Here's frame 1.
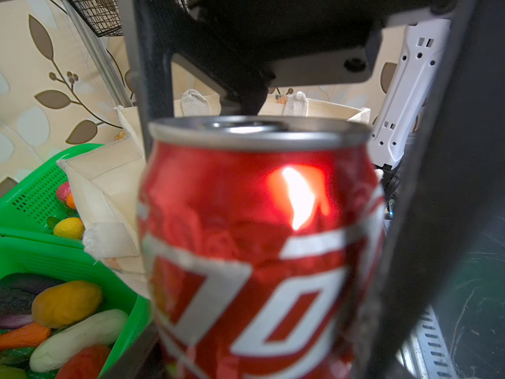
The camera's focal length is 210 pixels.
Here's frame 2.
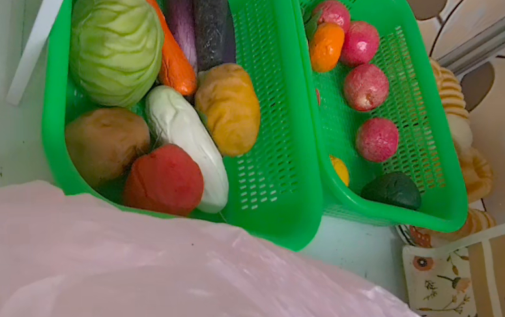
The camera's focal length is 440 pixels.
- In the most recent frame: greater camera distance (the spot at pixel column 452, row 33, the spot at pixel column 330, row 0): spot at pixel column 452, row 33
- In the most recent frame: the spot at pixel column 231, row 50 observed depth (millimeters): 509
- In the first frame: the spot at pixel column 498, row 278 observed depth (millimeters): 367
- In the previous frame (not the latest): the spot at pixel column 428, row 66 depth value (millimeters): 272
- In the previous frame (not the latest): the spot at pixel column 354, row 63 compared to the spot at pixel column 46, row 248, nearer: spot at pixel column 354, row 63
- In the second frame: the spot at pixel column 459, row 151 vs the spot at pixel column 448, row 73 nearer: spot at pixel column 459, row 151
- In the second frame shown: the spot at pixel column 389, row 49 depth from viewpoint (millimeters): 738
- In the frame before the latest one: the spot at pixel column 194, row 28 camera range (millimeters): 78
